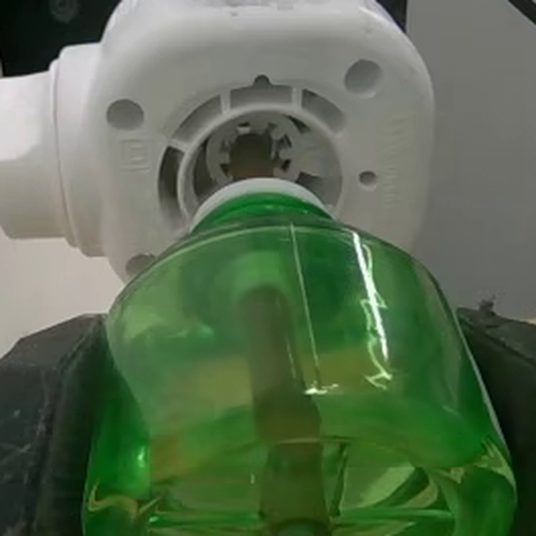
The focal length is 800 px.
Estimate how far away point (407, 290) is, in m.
0.08
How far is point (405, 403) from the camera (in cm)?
7.1
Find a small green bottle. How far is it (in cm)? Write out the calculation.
Location: (302, 466)
Opposite edges: (103, 396), (501, 442)
Apparent size = √((501 - 103)² + (442 - 396)²) = 401 px
Physical size ≈ 3.9 cm
Depth = focal length · physical size / apparent size = 800 · 3.9 / 401 = 7.8 cm
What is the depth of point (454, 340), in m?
0.08
